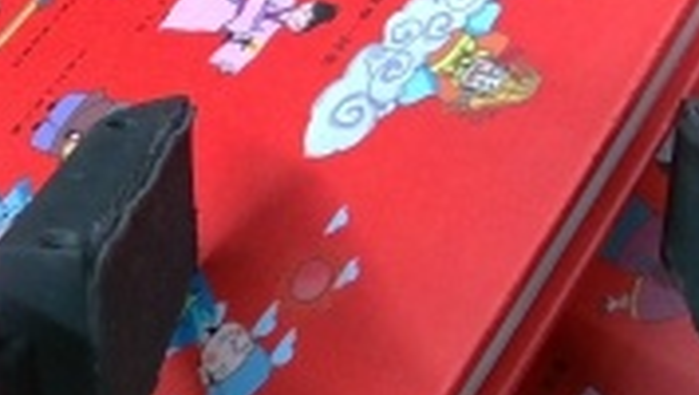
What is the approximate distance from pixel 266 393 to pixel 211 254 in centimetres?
2.2

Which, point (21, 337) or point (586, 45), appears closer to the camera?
point (21, 337)

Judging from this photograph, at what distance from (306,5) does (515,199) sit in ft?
0.201

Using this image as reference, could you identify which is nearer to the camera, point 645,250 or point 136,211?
point 136,211

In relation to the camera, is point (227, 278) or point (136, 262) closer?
point (136, 262)

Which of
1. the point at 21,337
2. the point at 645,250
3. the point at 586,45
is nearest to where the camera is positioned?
the point at 21,337

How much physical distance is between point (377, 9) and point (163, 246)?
5.0cm

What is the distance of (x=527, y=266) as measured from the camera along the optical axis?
0.080 meters

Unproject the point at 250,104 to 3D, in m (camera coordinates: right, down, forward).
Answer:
(-0.015, -0.014, 0.127)

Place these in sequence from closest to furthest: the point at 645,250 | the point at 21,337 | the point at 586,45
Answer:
the point at 21,337 < the point at 586,45 < the point at 645,250

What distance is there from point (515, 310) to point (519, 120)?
2.9cm

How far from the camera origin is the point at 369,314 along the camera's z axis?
0.099 metres

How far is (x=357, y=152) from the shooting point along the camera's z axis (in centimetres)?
11.2

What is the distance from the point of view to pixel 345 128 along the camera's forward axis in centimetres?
11.5

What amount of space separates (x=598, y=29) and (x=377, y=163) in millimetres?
31

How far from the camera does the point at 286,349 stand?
0.102 metres

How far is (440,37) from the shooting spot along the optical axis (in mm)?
115

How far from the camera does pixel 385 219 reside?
0.100m

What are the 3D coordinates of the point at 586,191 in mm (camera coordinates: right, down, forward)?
(23, -1, 82)

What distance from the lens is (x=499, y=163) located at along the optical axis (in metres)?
0.099

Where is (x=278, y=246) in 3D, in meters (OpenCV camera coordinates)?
(-0.008, 0.006, 0.102)

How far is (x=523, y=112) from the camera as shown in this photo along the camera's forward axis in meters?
0.102

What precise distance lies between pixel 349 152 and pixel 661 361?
0.051m
